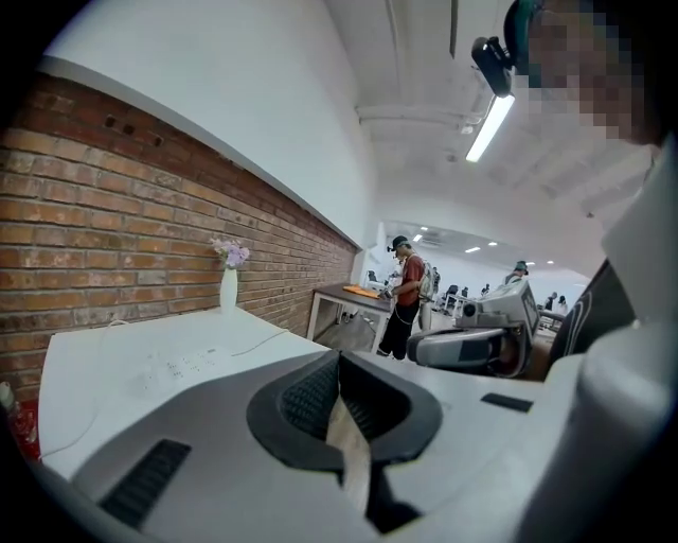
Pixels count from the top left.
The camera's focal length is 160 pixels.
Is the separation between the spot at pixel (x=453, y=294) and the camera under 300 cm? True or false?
False.
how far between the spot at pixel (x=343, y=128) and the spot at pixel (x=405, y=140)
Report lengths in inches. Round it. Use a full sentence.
The distance of the spot at pixel (x=343, y=128) from the spot at pixel (x=405, y=140) is about 55 in.
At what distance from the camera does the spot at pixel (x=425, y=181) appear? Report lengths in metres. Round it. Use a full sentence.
From the viewpoint of this photo, the spot at pixel (x=425, y=181) is 2.75 m away.
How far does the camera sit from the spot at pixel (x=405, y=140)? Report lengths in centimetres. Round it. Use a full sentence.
The spot at pixel (x=405, y=140) has a depth from the camera of 196 cm.
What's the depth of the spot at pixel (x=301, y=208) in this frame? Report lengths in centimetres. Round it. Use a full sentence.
The estimated depth of the spot at pixel (x=301, y=208) from the camera is 119 cm.
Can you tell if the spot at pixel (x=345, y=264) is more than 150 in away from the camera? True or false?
False.
